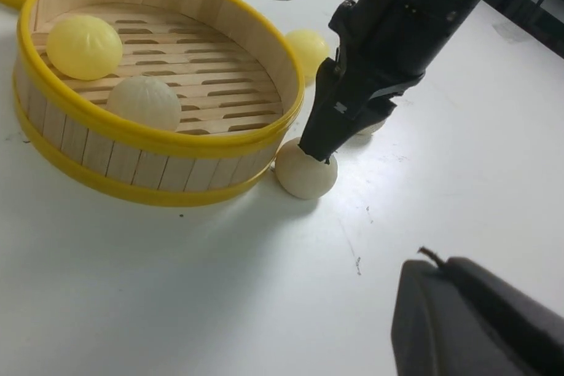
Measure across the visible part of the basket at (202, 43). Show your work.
Real size ~ 19.7 cm
Edges: (17, 59), (296, 114)
Size in pixels = sqrt((296 - 17)**2 + (114 - 59)**2) = 284 px
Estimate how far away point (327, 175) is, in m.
0.431
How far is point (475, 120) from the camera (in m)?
0.621
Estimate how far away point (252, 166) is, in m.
0.408
